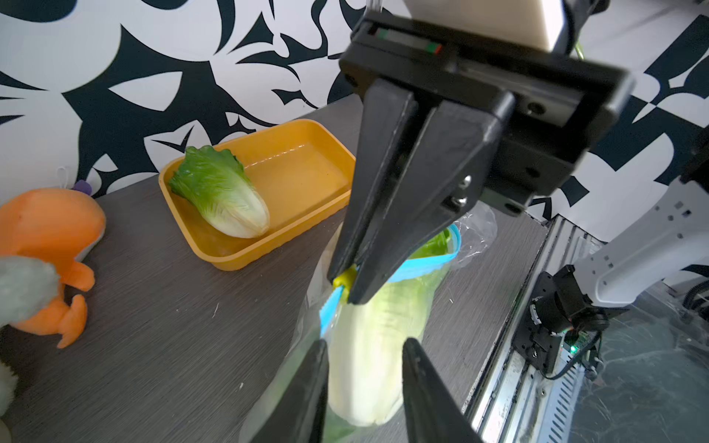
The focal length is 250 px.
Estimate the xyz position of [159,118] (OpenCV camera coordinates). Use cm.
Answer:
(-40.1, -17.6, 49.1)

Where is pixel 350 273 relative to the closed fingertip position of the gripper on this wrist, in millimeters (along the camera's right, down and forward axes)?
(-5, -26, 11)

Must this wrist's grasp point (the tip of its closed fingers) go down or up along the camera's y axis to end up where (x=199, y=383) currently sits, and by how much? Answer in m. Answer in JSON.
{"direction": "down", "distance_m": 0.174}

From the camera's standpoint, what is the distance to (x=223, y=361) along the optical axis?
0.365 metres

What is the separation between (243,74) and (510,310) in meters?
0.747

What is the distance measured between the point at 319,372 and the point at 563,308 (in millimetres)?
498

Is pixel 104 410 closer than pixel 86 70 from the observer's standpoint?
Yes

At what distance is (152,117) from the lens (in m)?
0.482

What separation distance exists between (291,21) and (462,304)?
70.0cm

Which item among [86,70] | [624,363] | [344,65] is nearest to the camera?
[344,65]

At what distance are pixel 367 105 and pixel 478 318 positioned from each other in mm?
488

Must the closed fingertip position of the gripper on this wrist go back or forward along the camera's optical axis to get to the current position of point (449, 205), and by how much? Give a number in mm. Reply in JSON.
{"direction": "forward", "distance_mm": 23}

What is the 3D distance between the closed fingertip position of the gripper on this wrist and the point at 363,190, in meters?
0.059

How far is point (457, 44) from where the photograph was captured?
3.42 inches

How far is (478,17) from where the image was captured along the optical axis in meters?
0.081

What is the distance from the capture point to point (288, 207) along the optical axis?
533 mm

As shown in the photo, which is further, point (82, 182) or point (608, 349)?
point (608, 349)

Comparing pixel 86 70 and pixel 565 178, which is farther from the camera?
pixel 86 70

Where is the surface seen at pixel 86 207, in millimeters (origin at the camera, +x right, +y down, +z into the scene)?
(-425, -8, 381)

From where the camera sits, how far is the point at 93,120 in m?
0.421

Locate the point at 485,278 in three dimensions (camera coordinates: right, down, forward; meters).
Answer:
(0.260, 0.129, 0.520)

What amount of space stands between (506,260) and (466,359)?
0.239 m

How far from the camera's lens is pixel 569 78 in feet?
0.243

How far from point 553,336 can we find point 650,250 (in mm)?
242

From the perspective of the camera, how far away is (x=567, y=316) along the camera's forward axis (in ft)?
1.351

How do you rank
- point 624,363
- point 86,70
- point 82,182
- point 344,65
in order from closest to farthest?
1. point 344,65
2. point 86,70
3. point 82,182
4. point 624,363

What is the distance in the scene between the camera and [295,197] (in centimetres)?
54.9
